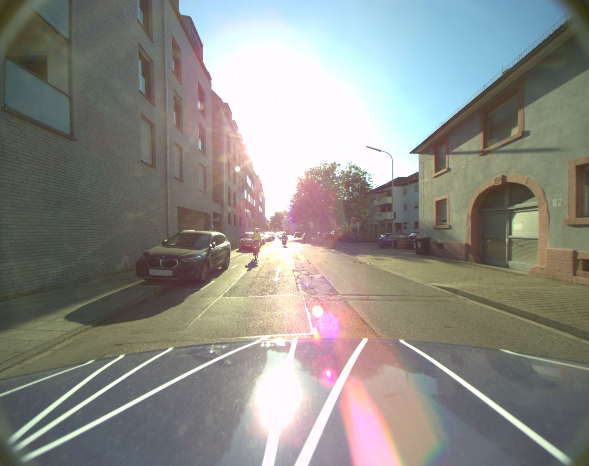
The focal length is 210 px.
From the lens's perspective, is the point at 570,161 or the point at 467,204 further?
the point at 467,204

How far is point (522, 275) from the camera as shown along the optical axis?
715cm

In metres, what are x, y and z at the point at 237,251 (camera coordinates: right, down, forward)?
(-4.93, 1.41, 17.53)

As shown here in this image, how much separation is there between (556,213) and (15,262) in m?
13.7

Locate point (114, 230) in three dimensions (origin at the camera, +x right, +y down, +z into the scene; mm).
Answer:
(-6357, -162, 7244)

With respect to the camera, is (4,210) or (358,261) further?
(358,261)

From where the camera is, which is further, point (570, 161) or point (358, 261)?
point (358, 261)

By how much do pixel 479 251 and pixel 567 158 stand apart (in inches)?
176

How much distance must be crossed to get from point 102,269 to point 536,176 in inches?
556

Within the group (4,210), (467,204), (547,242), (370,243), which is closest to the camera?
(4,210)

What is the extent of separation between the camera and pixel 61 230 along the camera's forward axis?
553 cm

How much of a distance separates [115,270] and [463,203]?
48.0ft

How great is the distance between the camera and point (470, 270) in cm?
806

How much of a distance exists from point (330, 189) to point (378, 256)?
30347 millimetres

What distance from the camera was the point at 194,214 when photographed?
16800 mm

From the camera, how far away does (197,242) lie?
891cm

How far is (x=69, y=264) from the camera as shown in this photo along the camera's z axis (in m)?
5.74

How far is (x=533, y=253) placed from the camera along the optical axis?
681cm

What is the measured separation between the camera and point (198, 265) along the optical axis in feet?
19.6

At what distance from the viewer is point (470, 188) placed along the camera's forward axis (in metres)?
9.20

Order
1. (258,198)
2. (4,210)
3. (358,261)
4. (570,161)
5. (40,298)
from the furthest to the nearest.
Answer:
(258,198)
(358,261)
(570,161)
(40,298)
(4,210)

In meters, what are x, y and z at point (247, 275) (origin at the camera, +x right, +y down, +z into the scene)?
(-1.94, 1.62, 8.32)

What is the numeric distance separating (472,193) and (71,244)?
47.8 ft
